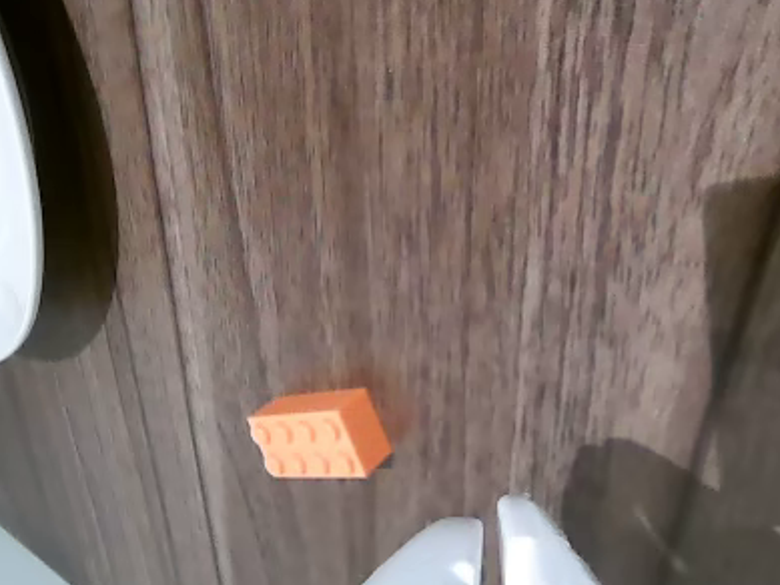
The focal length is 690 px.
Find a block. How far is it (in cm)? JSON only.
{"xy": [313, 433], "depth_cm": 16.4}
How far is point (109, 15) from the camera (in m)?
0.173
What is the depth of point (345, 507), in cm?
18.8
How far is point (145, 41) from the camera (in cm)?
16.8
